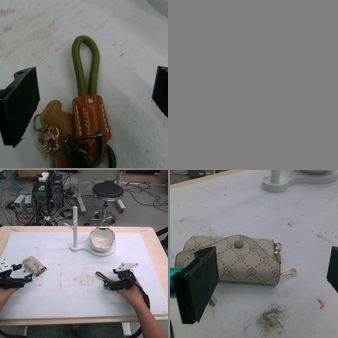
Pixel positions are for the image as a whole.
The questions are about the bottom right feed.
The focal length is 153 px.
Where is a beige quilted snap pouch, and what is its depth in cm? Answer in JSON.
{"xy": [244, 262], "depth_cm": 15.7}
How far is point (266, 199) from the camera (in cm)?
31.1
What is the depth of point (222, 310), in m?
0.150
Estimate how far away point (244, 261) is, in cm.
15.7
